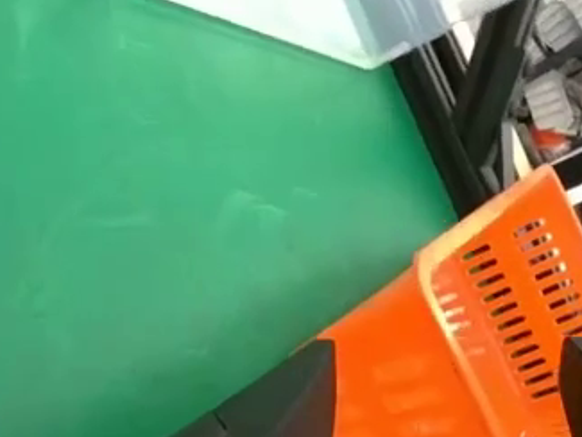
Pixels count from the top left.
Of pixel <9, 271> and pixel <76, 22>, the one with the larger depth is pixel <76, 22>.
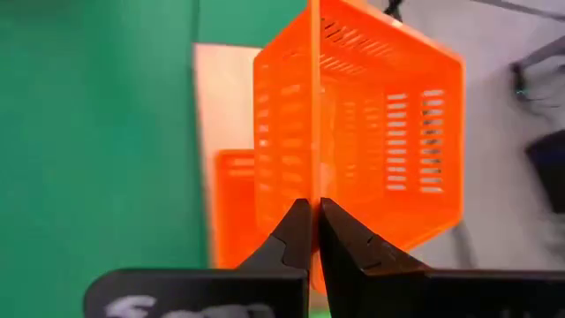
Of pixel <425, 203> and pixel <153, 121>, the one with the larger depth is pixel <153, 121>.
